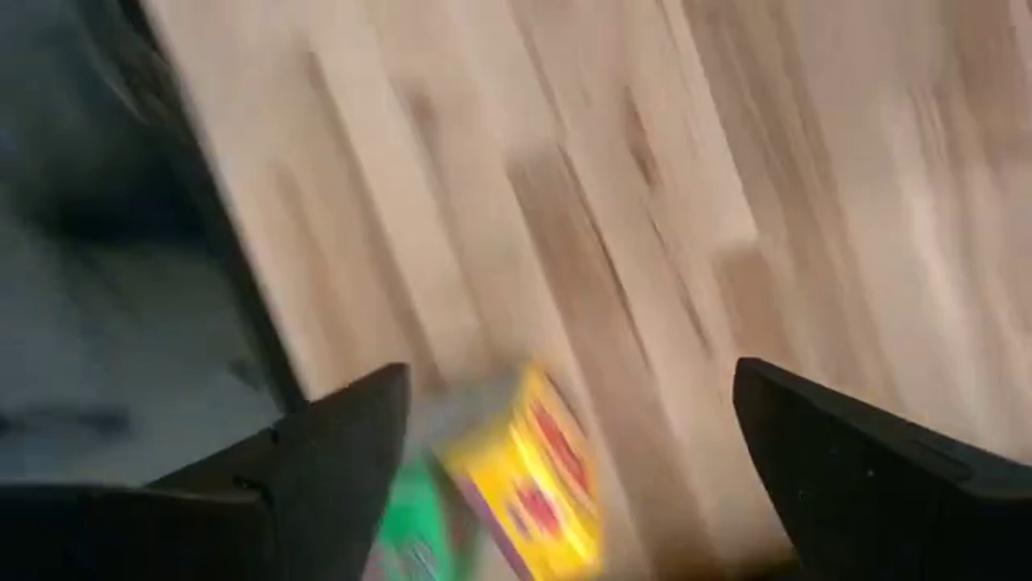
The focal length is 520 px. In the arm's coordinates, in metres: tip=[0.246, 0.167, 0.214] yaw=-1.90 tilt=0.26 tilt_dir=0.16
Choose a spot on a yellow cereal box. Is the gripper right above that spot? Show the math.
Yellow cereal box: pixel (532, 475)
Where the gripper would land: (589, 272)
Offset right in the picture ~ -0.022 m
Offset up in the picture ~ -0.076 m
Picture right, in the arm's axes = (cos(yaw), sin(yaw)) = (cos(-1.90), sin(-1.90)) = (-0.323, -0.946)
Picture up, in the arm's axes = (-sin(yaw), cos(yaw)) = (0.946, -0.323)
Move = offset right * picture right + offset up * picture up = -0.022 * (-0.323, -0.946) + (-0.076) * (0.946, -0.323) = (-0.065, 0.045) m
Target = tip + move = (0.246, 0.167) + (-0.065, 0.045) = (0.181, 0.212) m
Length of the move = sqrt((-0.065)**2 + 0.045**2) = 0.079 m
Lined up (within 0.02 m)? 0.079 >= 0.02, so no
